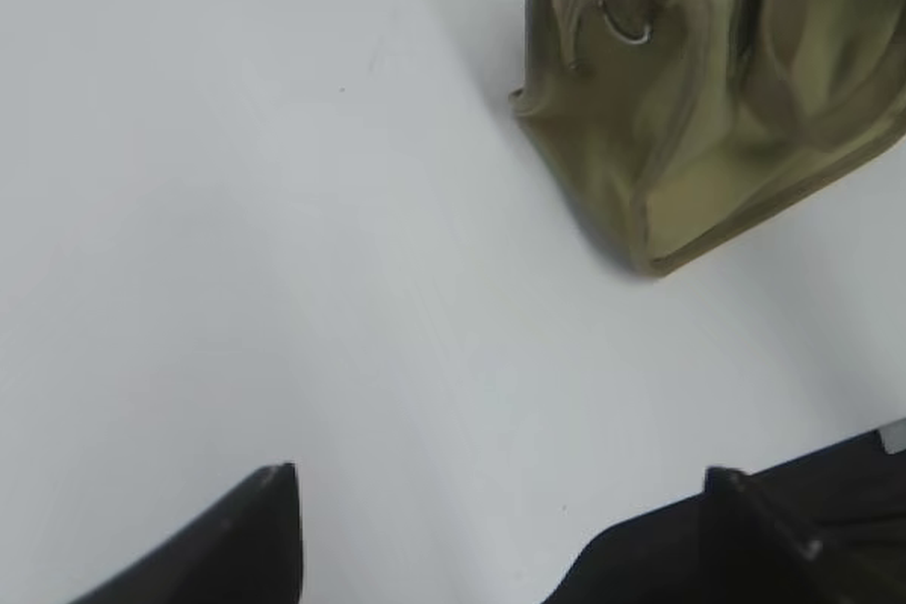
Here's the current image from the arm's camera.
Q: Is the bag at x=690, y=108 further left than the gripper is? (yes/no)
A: No
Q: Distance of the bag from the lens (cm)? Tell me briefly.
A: Roughly 31.9 cm.
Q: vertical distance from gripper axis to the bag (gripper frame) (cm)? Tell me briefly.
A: Just 4.6 cm up.
